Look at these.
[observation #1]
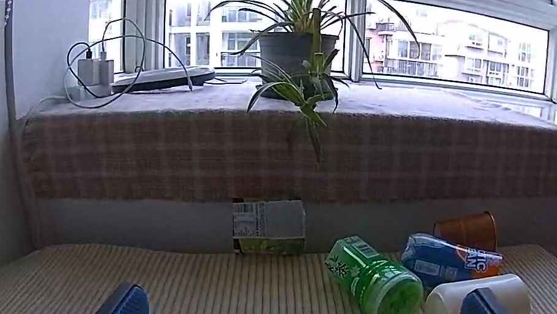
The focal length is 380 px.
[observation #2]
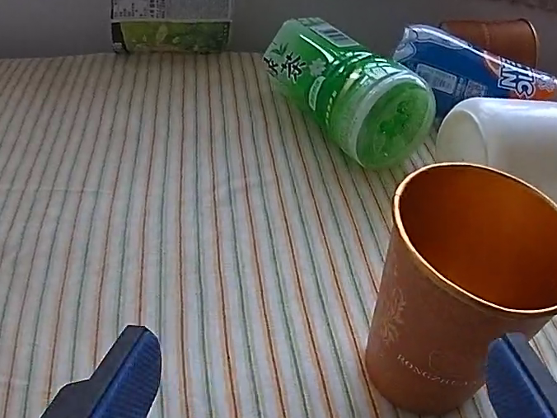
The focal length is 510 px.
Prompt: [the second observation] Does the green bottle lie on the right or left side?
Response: right

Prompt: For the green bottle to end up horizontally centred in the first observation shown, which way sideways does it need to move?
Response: left

